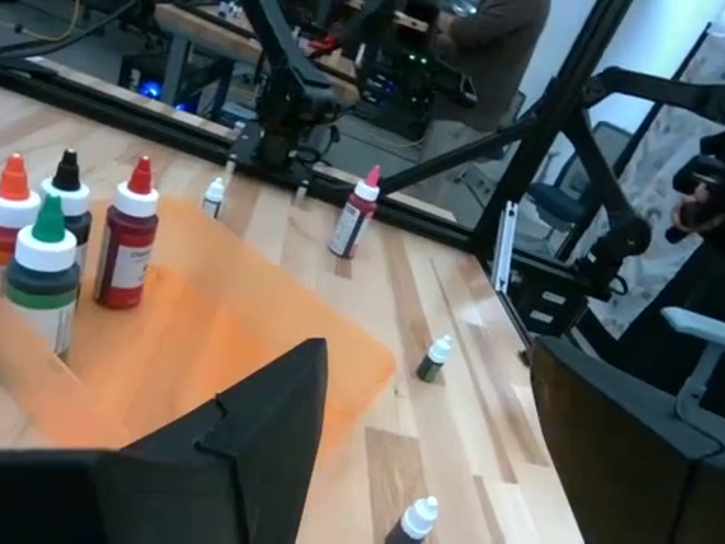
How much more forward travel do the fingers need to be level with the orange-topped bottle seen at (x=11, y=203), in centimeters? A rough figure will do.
18 cm.
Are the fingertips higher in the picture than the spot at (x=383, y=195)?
No.
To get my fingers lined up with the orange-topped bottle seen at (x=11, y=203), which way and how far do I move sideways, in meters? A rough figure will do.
0.23 m left.
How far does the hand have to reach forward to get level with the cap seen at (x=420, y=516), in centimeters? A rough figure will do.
13 cm.
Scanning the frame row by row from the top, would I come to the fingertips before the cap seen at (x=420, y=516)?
Yes.
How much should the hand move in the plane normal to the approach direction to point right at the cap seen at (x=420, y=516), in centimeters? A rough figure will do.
1 cm right, then 18 cm down.
